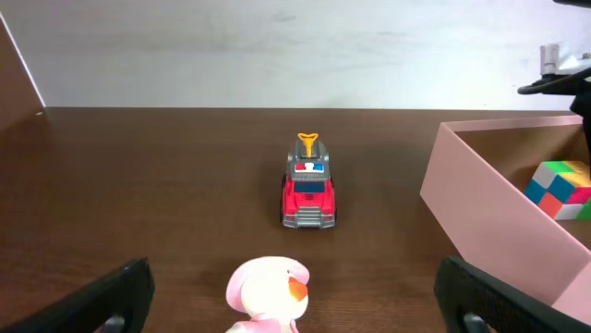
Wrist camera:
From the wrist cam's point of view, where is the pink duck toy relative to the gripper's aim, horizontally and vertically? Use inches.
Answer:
Left 0.8 inches and down 4.5 inches
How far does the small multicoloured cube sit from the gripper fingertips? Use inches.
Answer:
15.4 inches
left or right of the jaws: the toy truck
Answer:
Right
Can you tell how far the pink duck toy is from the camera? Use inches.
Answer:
9.0 inches
